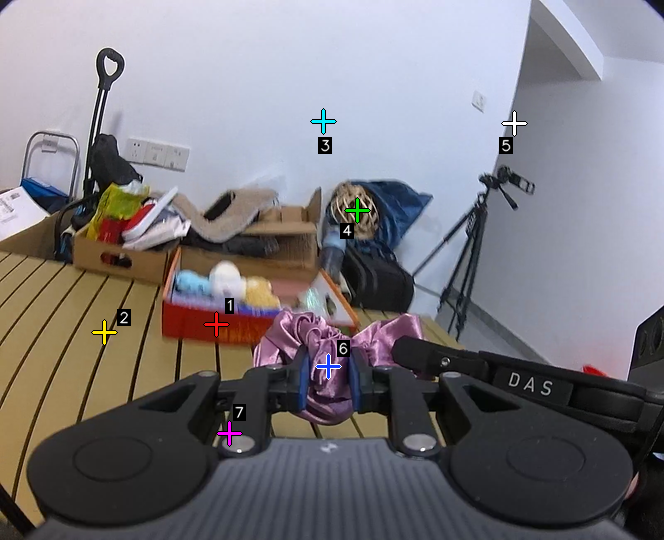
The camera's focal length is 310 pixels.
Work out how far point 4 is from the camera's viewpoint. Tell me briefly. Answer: Approximately 110.8cm.
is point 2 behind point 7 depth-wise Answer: Yes
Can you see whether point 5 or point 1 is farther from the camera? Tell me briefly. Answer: Point 5 is further away.
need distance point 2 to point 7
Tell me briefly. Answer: Roughly 45.2cm.
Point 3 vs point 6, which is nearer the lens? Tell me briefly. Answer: Point 6, by the look of it.
